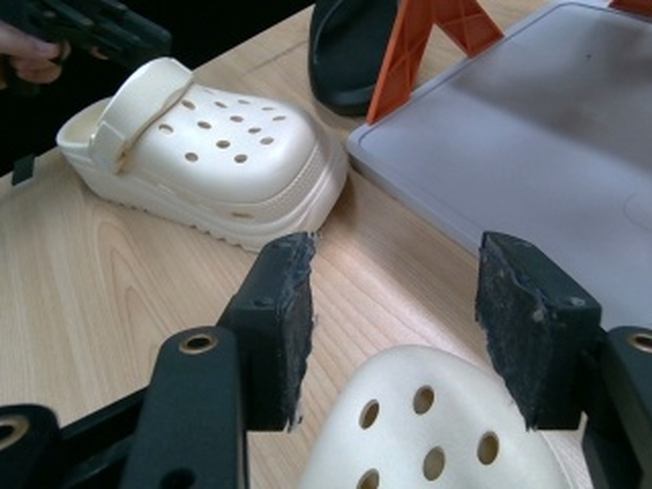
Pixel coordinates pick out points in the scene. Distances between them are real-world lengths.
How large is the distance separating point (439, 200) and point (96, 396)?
0.235 m

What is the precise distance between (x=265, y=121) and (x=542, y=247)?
0.180 meters

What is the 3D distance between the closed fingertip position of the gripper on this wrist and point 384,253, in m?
0.160

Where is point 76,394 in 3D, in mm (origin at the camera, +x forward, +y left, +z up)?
(274, 147, -89)

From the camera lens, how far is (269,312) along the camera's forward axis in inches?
2.85

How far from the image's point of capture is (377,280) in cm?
25.9

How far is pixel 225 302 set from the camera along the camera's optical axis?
283 millimetres

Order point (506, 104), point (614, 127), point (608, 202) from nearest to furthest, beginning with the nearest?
point (608, 202)
point (614, 127)
point (506, 104)

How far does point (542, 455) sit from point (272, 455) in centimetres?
13.0

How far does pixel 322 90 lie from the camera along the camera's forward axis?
14.52 inches

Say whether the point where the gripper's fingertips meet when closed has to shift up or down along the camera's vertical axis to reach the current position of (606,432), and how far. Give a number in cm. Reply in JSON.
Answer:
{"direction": "down", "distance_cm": 2.3}

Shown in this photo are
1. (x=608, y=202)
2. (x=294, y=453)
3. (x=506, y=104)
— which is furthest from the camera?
(x=506, y=104)

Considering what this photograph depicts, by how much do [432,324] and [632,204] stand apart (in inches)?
5.02

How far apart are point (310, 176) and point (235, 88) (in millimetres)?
241

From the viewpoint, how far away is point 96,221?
0.379 metres

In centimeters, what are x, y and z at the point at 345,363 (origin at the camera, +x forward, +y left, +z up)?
(23.2, -1.1, -6.2)

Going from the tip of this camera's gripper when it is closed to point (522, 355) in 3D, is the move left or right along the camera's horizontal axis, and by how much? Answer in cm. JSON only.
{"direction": "right", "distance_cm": 1.9}

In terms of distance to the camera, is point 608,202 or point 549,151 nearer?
point 608,202

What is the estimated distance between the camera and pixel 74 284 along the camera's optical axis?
0.337 meters

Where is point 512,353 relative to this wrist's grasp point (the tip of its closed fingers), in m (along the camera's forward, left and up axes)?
(-0.027, -0.019, -0.015)

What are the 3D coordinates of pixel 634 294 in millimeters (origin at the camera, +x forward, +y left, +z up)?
(197, -145, -23)

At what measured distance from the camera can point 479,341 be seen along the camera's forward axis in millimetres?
217

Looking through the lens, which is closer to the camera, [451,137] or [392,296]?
[392,296]

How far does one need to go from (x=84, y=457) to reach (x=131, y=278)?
0.916 ft

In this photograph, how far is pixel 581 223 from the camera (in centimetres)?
23.0

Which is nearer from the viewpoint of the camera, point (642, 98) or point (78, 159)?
point (642, 98)

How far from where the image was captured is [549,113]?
0.961 ft
